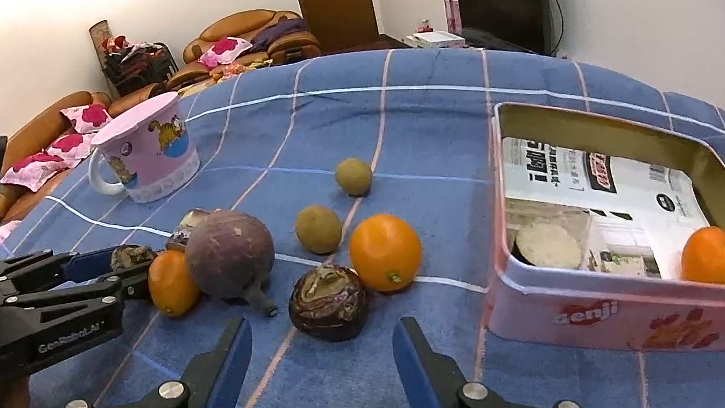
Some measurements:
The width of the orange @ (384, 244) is 35 mm.
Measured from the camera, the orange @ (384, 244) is 154 mm away.
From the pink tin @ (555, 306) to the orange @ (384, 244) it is 81 mm.
